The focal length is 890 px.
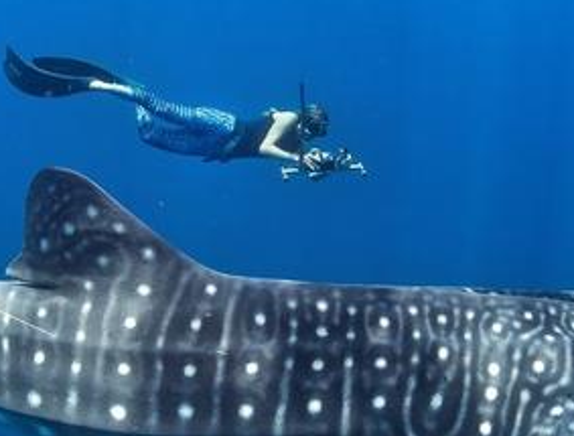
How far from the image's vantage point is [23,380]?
14.5 feet

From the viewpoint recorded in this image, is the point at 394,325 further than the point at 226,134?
No

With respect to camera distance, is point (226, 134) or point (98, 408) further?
point (226, 134)

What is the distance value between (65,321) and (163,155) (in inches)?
294

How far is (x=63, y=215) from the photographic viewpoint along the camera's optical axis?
175 inches

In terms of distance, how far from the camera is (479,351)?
447 cm

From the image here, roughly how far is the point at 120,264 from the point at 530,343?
2.12 meters

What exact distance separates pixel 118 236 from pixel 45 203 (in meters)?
0.41

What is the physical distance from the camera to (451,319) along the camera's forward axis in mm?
4529

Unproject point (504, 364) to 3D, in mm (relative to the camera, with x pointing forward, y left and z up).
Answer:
(4472, -1088, -735)

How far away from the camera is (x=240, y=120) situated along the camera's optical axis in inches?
272

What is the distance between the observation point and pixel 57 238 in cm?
445

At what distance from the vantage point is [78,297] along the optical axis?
4.42 metres

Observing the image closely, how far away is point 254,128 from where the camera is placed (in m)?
6.81

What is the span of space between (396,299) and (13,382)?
2.00 m

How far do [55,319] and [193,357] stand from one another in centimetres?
74

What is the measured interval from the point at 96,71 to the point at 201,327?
10.4 ft

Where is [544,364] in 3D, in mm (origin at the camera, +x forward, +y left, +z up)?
(4527, -1305, -743)

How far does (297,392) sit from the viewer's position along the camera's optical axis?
4.27 m

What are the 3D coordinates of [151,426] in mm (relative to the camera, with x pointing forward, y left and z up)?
(4281, 667, -1025)
